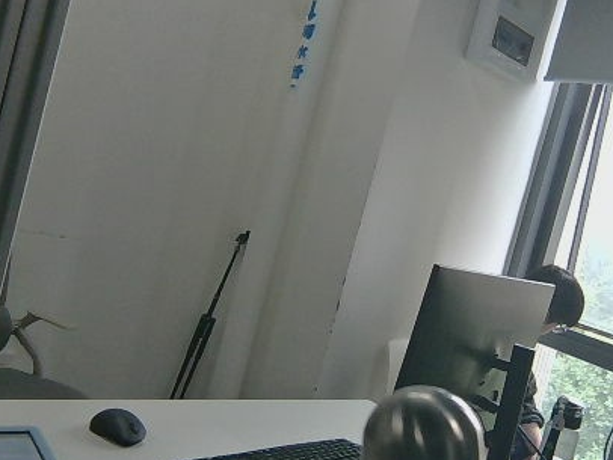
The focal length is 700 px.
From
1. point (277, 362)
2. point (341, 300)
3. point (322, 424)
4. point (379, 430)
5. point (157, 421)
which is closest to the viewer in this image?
point (379, 430)

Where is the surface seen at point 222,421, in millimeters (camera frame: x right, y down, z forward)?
(-173, 399, 1477)

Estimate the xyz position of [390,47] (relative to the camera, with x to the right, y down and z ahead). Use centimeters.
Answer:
(30.1, -65.6, 251.8)

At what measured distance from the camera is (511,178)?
2.985 metres

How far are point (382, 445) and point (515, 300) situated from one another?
1287 millimetres

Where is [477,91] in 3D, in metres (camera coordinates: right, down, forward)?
(0.676, -0.549, 2.735)

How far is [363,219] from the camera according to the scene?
2.496 metres

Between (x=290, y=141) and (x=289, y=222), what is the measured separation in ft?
1.033

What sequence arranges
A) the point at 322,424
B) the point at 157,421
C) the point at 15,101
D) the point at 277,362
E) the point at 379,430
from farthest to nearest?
the point at 277,362
the point at 322,424
the point at 157,421
the point at 15,101
the point at 379,430

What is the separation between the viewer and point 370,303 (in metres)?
2.609

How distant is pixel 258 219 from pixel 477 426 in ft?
8.708

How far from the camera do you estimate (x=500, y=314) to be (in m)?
1.309

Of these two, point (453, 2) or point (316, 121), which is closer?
point (453, 2)

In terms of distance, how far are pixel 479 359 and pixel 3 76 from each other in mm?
970

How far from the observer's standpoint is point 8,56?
561mm

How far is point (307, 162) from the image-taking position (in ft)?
8.974

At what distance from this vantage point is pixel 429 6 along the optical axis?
2.500 m

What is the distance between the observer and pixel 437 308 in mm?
1123

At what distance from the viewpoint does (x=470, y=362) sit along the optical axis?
1.252 metres

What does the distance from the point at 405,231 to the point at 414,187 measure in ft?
0.556

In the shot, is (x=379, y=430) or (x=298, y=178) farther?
(x=298, y=178)

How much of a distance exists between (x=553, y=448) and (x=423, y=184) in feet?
4.711

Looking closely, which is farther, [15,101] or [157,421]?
[157,421]
